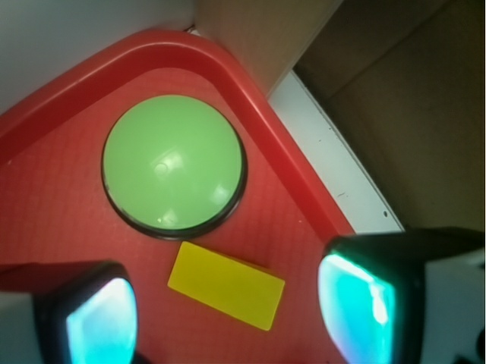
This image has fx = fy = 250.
(1) Does the yellow wedge measure less than 10 mm from side to side? Write 1 for yes and 0 for no.
Solution: 0
(2) Figure out the length of the yellow wedge. Roughly is fine. Reply in plain English.
Solution: At full length, the yellow wedge measures close to 63 mm.
(3) distance camera the yellow wedge
Roughly is fine. Reply in plain English.
Solution: From the lens, the yellow wedge is about 139 mm away.
